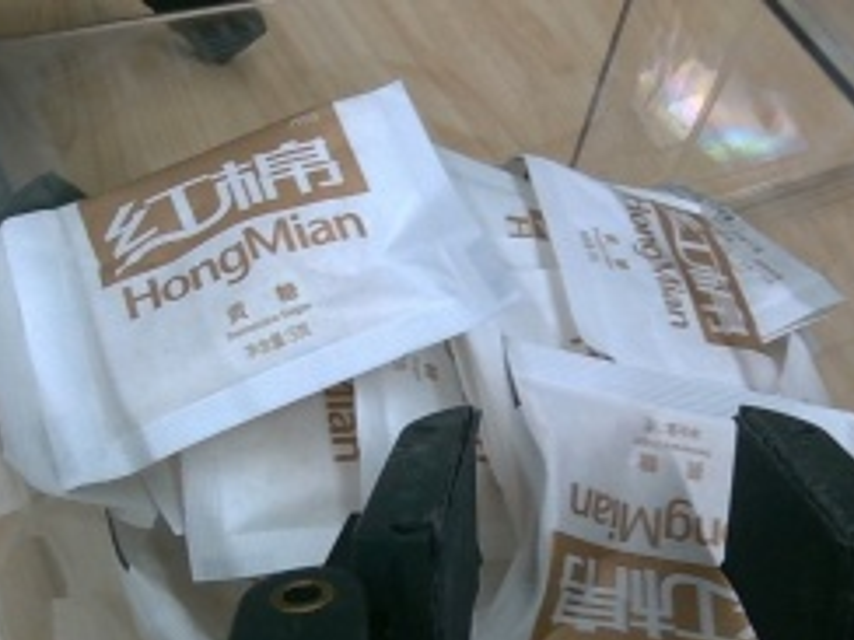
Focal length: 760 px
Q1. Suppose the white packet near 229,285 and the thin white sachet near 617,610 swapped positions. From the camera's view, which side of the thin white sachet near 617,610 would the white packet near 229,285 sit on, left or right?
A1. right

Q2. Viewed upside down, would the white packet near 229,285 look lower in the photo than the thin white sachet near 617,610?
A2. yes

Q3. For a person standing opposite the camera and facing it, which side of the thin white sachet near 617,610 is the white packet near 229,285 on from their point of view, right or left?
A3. right

